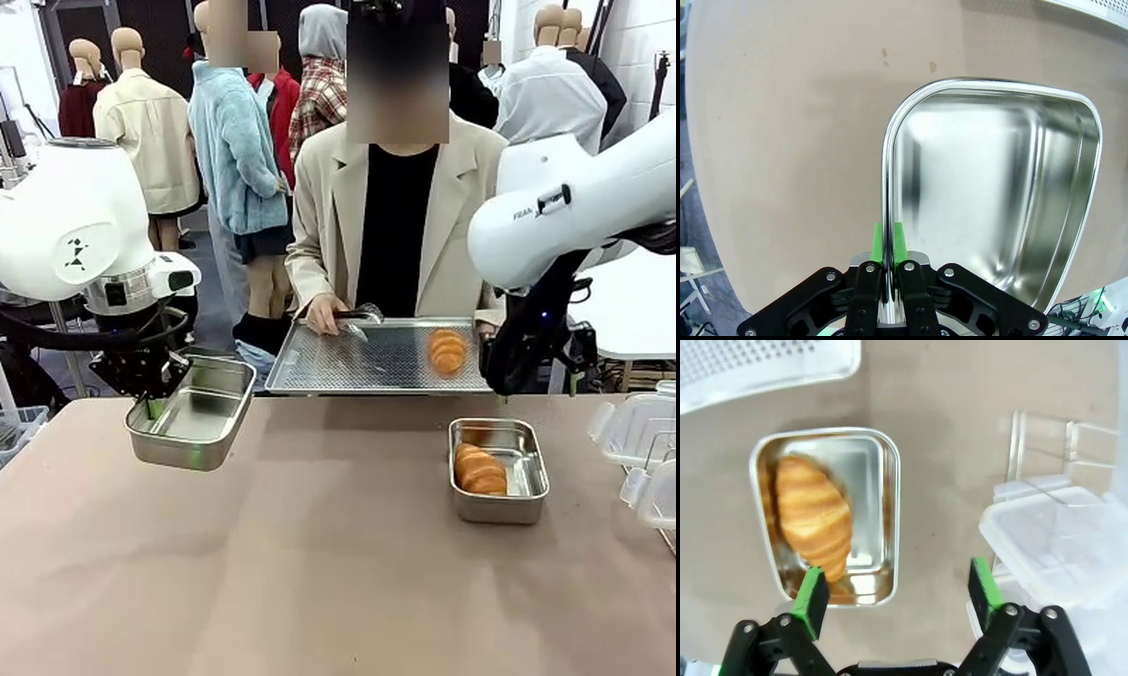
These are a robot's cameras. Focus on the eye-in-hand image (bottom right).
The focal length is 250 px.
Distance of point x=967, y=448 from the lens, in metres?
Somewhere near 0.271 m.
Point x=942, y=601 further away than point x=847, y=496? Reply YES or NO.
YES
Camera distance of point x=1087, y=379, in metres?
It's roughly 0.260 m from the lens.
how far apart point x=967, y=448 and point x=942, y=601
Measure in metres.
Roughly 0.206 m in a straight line.
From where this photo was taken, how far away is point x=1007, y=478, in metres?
The camera is 0.290 m from point x=1007, y=478.
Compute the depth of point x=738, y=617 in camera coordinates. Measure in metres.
Maybe 0.303 m.
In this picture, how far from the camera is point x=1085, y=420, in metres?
Close to 0.280 m.
